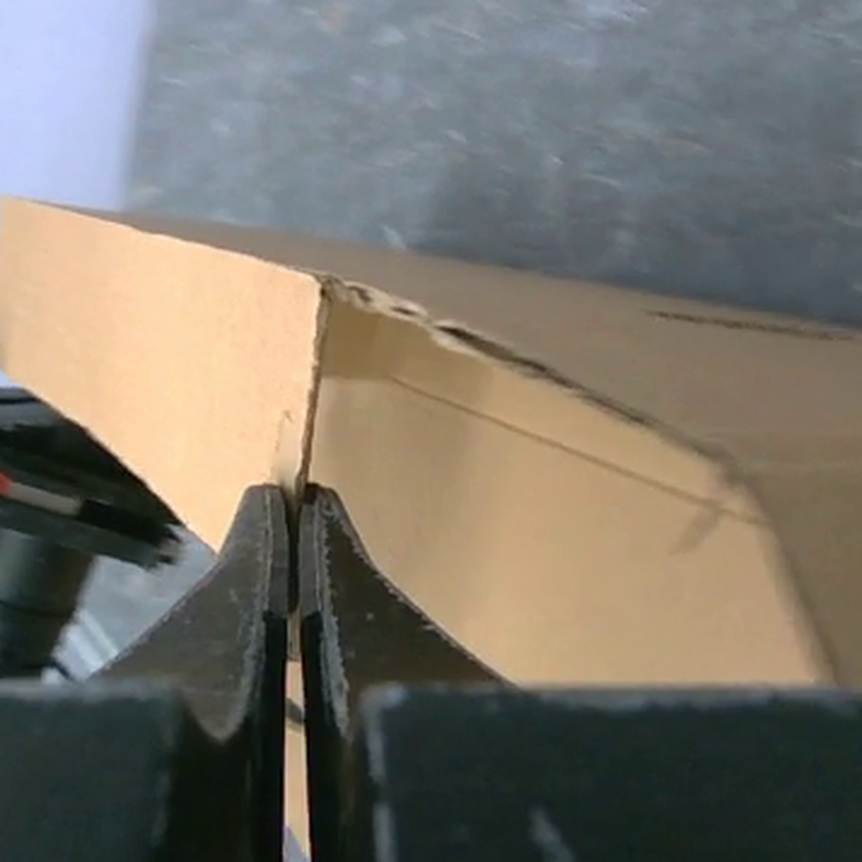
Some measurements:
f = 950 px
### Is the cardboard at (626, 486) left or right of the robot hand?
The answer is right.

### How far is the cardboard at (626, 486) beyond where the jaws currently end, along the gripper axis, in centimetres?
Close to 9.7 centimetres.

